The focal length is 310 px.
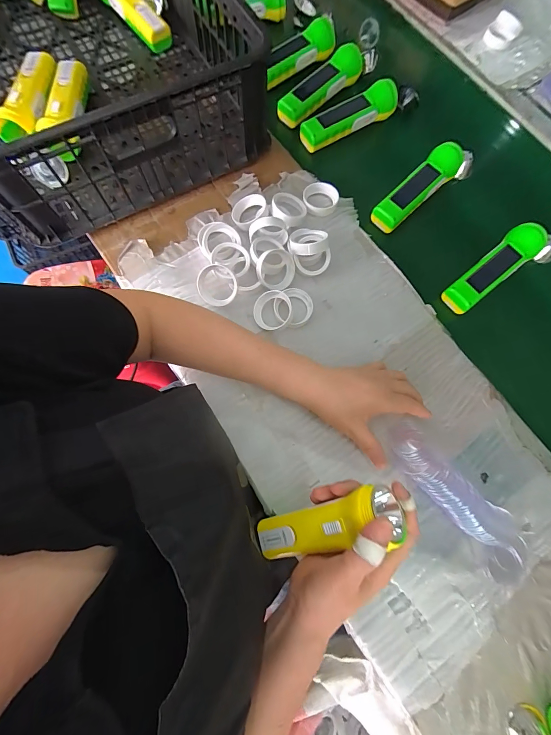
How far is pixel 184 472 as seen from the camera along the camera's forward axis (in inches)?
8.51

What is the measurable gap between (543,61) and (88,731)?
3.000ft

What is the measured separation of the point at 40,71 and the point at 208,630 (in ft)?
2.25

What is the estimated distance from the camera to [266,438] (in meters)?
0.38

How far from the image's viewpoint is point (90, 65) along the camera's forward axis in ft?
1.62

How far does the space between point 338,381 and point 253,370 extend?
9.3 cm

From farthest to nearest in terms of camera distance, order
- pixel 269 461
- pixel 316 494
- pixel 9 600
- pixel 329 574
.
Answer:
pixel 269 461, pixel 316 494, pixel 329 574, pixel 9 600

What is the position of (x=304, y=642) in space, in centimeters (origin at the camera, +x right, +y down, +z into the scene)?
(2.4, 22.9, 24.7)

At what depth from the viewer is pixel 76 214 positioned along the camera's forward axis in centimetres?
43.8

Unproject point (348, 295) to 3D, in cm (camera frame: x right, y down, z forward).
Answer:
(10.4, -10.1, 43.8)

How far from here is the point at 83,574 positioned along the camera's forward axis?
16.0 cm

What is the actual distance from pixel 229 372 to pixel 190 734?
268mm

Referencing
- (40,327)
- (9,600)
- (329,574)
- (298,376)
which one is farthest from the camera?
(298,376)

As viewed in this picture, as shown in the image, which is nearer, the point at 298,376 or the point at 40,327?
the point at 40,327

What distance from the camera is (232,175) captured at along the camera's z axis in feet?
1.57

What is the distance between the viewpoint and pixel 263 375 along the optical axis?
34.1 cm

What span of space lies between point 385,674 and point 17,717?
36.0 cm

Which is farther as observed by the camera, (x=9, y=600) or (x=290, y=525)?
(x=290, y=525)

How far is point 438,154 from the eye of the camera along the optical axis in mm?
449

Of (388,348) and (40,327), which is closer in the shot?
(40,327)

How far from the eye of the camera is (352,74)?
0.50 meters

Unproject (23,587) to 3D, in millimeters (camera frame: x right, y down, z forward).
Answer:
(-118, 103, 141)

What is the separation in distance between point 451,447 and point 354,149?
0.52 m
